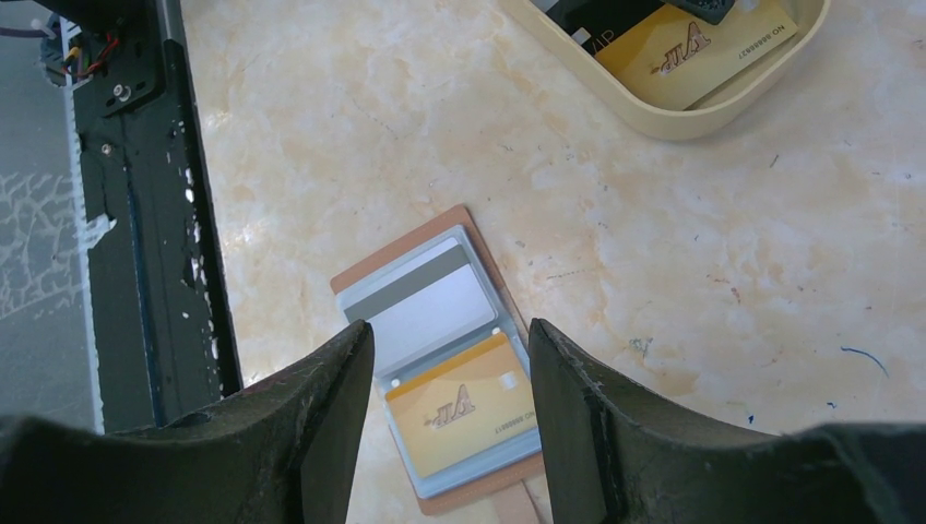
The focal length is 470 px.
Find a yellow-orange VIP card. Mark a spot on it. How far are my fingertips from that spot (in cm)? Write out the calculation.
Where the fingertips would meet: at (450, 330), depth ≈ 14.9 cm
Yellow-orange VIP card: at (461, 408), depth ≈ 26.9 cm
Forward = object depth − fingertip depth = 26.9 − 14.9 = 12.0 cm
Right of the fingertips ≈ 0.3 cm
Down from the fingertips ≈ 6.1 cm
Straight-line distance = √(forward² + right² + down²) = √(12.0² + 0.3² + 6.1²) = 13.5 cm
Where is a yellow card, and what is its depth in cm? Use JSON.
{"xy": [676, 55], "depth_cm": 25.4}
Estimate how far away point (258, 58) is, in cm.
36.8
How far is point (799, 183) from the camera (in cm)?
23.8
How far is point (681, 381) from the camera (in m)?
0.24
